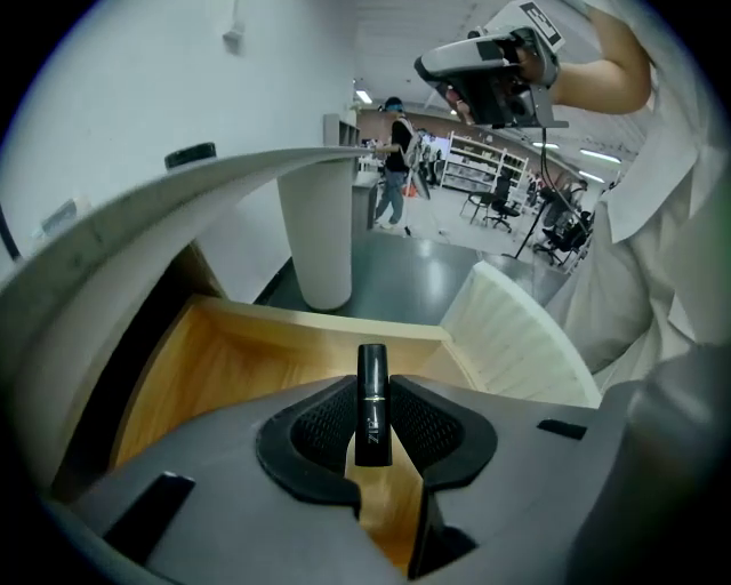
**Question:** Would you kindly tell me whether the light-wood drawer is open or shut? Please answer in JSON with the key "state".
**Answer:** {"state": "open"}

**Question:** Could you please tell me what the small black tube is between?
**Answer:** The gripper's two black fingers

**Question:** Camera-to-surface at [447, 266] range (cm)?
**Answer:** ~132.6cm

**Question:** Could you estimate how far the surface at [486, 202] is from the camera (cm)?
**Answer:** ~253.7cm

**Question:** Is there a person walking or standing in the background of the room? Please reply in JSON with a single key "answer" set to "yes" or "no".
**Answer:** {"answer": "yes"}

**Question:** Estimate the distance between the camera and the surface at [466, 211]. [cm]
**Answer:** ~312.9cm

